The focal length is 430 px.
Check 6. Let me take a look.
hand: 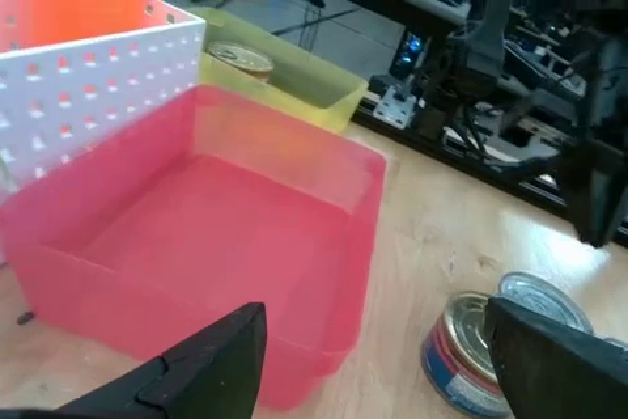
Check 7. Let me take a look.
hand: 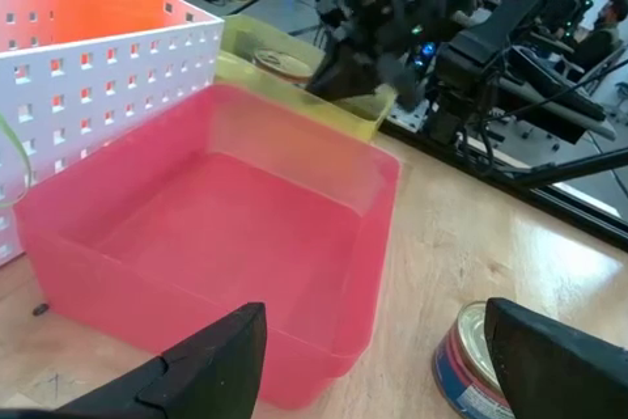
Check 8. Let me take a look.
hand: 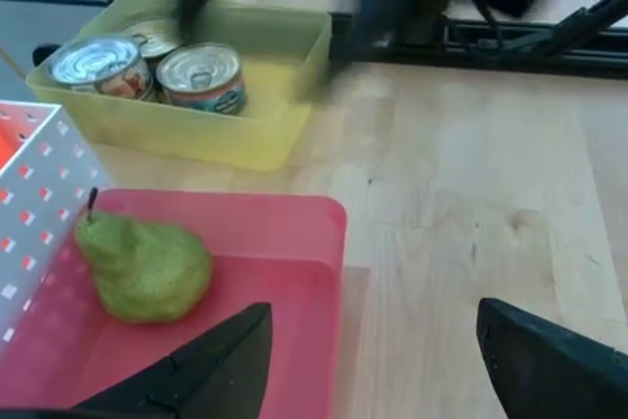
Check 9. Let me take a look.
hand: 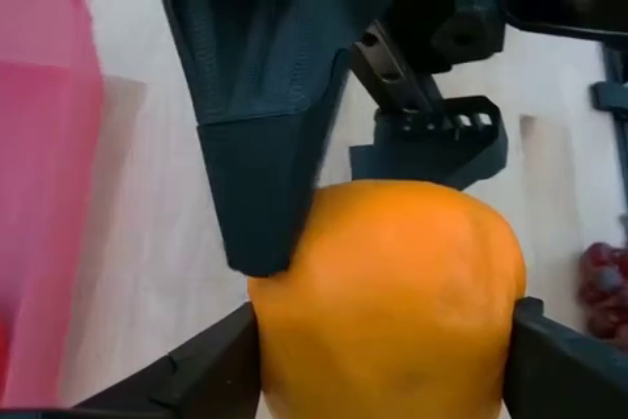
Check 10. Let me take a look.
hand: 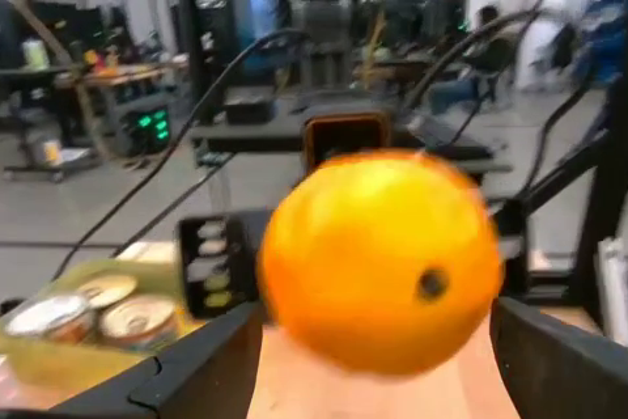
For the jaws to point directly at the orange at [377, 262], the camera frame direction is up.
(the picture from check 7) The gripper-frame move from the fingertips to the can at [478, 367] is 79 mm right, 108 mm down and 124 mm forward.
